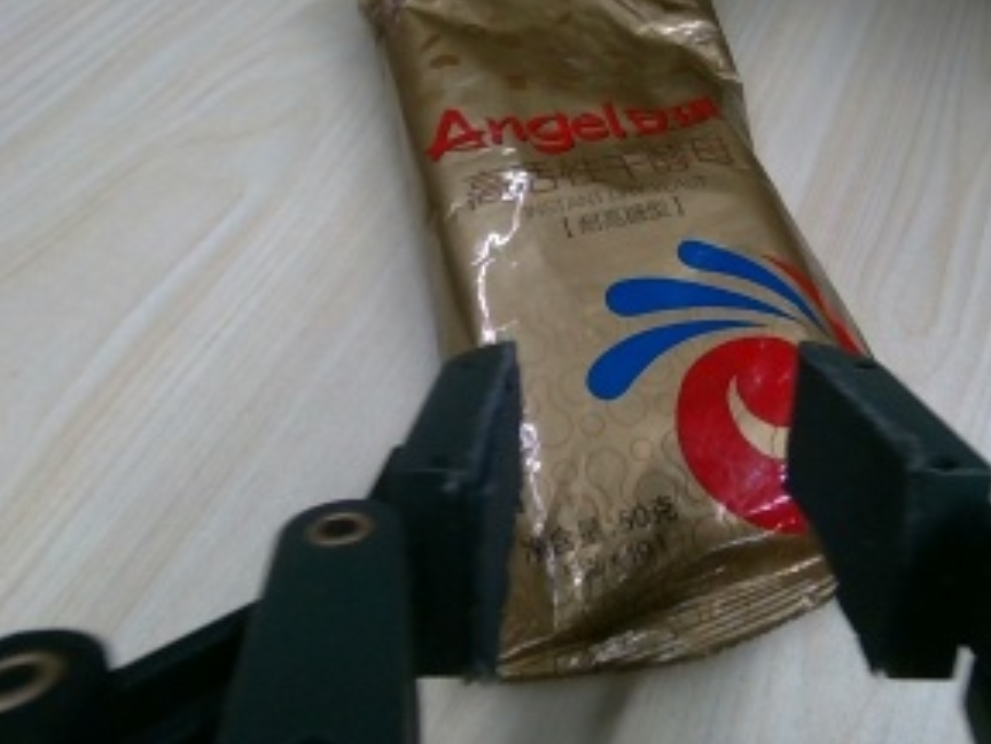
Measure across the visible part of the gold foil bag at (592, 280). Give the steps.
Physical size ≈ 7.4 cm
Edges: (440, 317), (792, 233)
Apparent size = √((792 - 440)² + (317 - 233)²) = 362 px
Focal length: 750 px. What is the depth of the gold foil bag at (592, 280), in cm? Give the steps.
Distance from the camera = focal length · physical size / apparent size = 750 · 7.4 / 362 = 15.3 cm
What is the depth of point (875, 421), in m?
0.08
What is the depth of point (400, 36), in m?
0.17
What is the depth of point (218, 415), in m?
0.15
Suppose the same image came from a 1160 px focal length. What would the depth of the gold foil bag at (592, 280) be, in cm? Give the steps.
Distance from the camera = focal length · physical size / apparent size = 1160 · 7.4 / 362 = 23.7 cm
